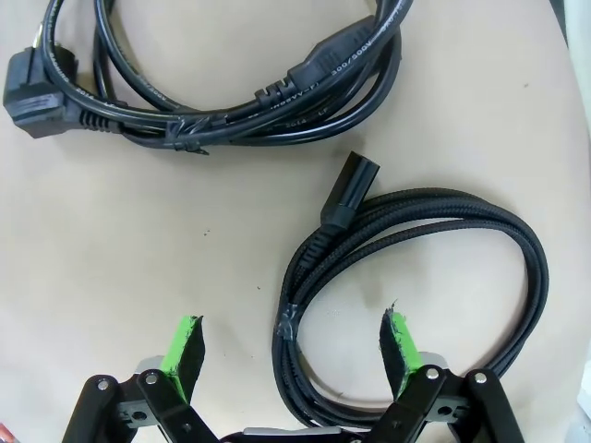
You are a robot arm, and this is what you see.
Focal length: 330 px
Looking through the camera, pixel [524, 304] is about 0.172 metres away.
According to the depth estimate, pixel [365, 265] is 0.161 metres from the camera.
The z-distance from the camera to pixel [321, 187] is 0.149 metres.
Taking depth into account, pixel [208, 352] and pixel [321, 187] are 0.112 metres apart.
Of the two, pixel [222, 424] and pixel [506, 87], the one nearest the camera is pixel [506, 87].
